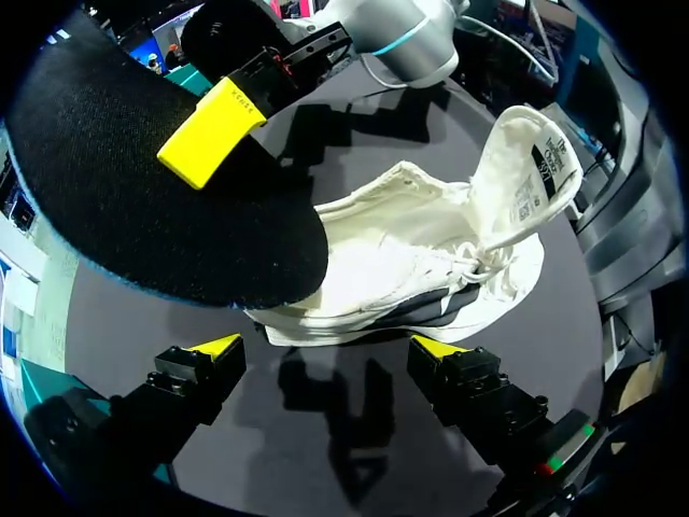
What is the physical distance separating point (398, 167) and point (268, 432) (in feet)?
0.751

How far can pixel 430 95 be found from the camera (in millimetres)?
395

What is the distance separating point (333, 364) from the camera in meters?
0.180

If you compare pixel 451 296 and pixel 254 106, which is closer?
pixel 254 106

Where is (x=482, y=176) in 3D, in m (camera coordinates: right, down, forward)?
(0.089, -0.050, 0.112)

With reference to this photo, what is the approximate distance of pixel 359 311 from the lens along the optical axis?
4.59 inches

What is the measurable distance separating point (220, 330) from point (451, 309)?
0.205m

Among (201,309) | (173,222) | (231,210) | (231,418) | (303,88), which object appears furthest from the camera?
(201,309)

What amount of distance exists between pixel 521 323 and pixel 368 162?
0.898 ft

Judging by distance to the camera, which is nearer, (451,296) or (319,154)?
(451,296)

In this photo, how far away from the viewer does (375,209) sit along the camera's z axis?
5.80 inches

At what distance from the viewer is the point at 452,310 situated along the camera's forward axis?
141mm

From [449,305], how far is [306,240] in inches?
4.07

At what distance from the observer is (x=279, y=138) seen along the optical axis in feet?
1.055

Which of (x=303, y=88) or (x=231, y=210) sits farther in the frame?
(x=303, y=88)

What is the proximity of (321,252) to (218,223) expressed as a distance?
58 mm

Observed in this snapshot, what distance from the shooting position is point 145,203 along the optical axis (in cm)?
4.5

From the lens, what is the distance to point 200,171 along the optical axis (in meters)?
0.061

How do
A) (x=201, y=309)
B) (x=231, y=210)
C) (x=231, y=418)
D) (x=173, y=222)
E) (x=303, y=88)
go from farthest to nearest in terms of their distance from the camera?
(x=201, y=309), (x=231, y=418), (x=303, y=88), (x=231, y=210), (x=173, y=222)

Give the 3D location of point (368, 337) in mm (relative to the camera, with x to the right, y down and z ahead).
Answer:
(27, 69, 189)

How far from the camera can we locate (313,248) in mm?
111

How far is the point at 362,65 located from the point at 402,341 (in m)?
0.727

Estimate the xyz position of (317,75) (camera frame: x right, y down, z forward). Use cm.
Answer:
(-1.3, -11.4, 10.9)
